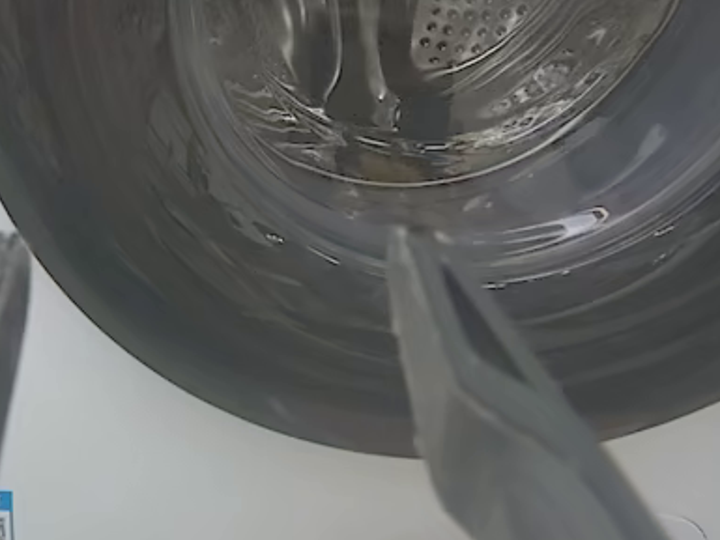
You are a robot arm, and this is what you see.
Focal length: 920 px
i need the depth for the spot at (285, 215) -> 494 millimeters
What is the distance between the camera and the spot at (292, 195)? -> 499 millimeters
How far are the spot at (292, 195) and the spot at (262, 53) from each other? -> 79 millimeters
how far is the spot at (285, 215) from the spot at (285, 223) in real life -> 4 millimeters
Can you tell how far the spot at (285, 223) is from the camera? -> 493 millimeters
Find the distance between the spot at (584, 189) and the camera. -> 525 millimeters
Checking: how far is the spot at (244, 17) from my camera right now? -> 459 millimeters
